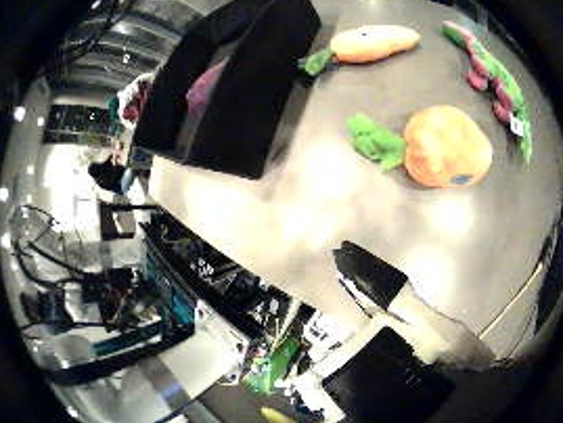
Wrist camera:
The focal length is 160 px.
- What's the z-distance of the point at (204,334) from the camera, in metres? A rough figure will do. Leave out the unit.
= 0.25
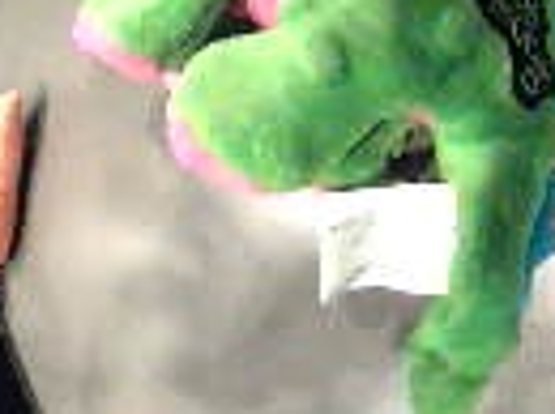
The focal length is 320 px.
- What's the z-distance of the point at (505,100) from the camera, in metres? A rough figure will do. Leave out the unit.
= 0.06
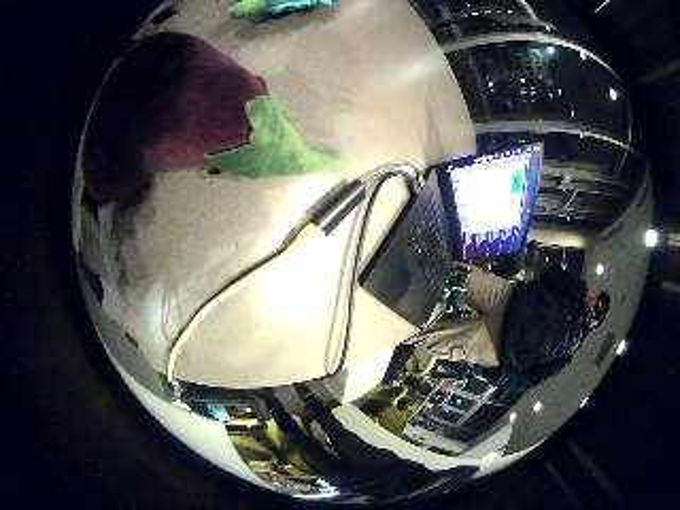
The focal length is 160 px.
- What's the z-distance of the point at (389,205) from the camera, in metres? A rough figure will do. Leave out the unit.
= 0.22
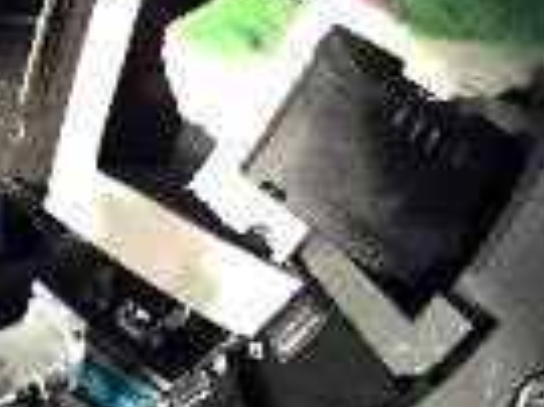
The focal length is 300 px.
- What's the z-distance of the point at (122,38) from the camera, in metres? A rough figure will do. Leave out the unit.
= 0.39
